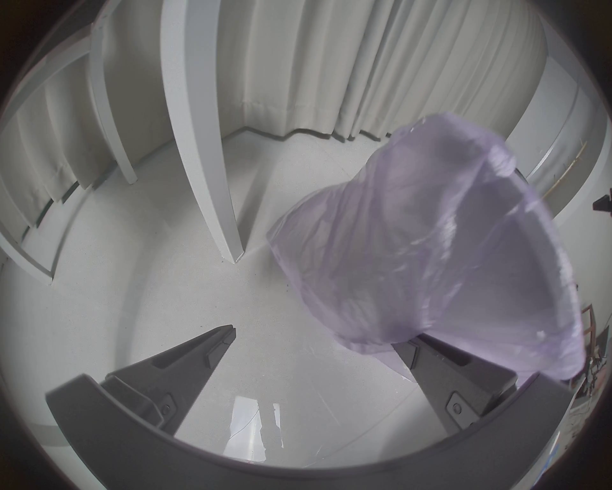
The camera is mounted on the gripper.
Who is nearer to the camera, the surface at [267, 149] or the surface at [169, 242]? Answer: the surface at [169, 242]
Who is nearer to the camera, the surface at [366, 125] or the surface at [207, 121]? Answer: the surface at [207, 121]
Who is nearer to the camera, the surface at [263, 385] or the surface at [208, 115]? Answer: the surface at [208, 115]
